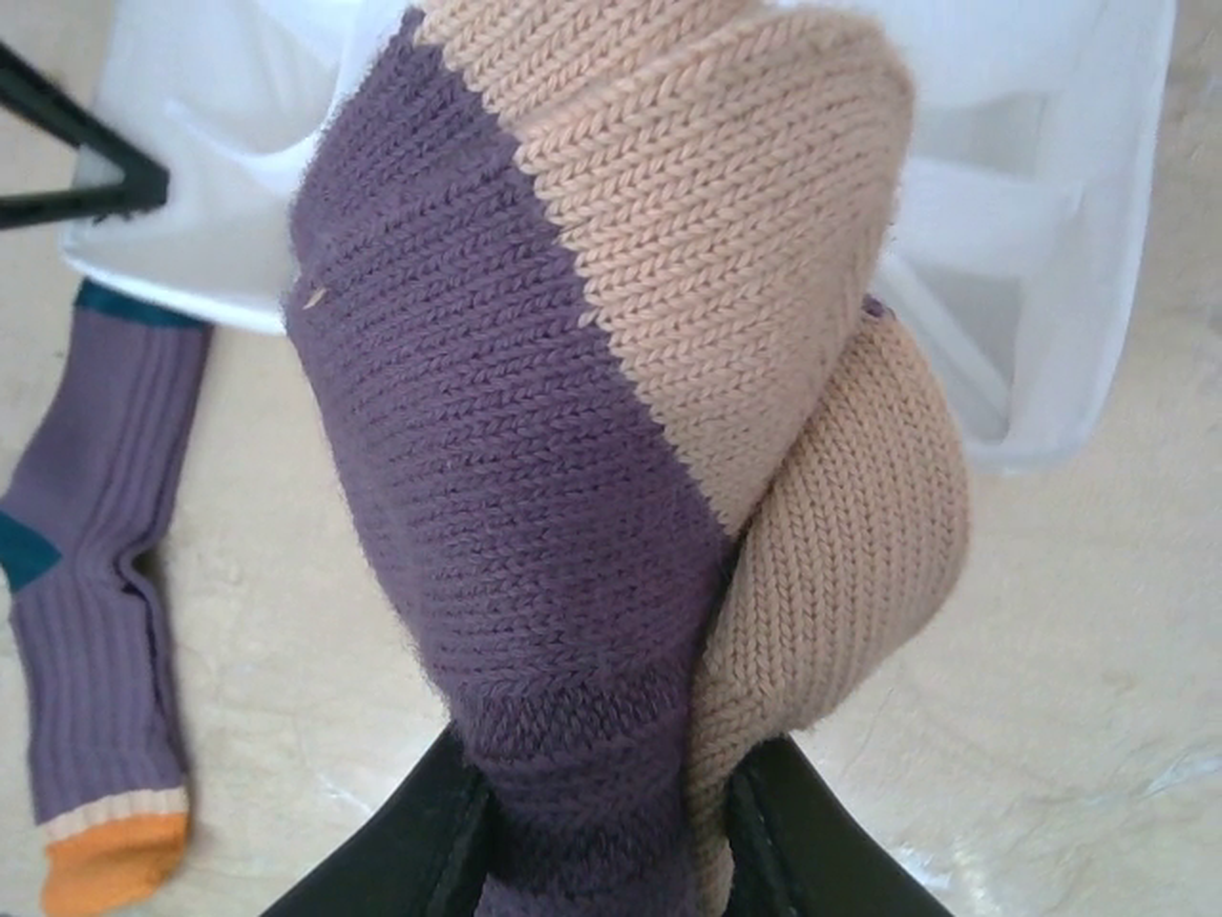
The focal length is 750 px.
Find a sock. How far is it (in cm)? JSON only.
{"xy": [592, 220], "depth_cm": 5.5}
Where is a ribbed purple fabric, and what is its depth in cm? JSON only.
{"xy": [545, 545], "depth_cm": 6.2}
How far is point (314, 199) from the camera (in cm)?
6.6
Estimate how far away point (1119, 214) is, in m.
0.249
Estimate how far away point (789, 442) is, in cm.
6.9
